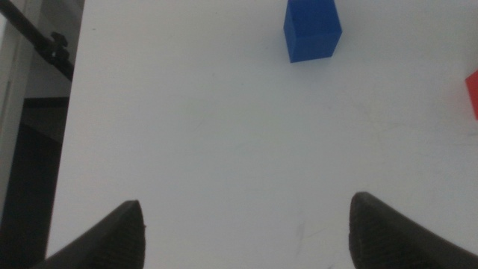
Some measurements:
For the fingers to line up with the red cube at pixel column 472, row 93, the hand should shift 256 mm to the right.
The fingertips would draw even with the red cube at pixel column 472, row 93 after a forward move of 268 mm.
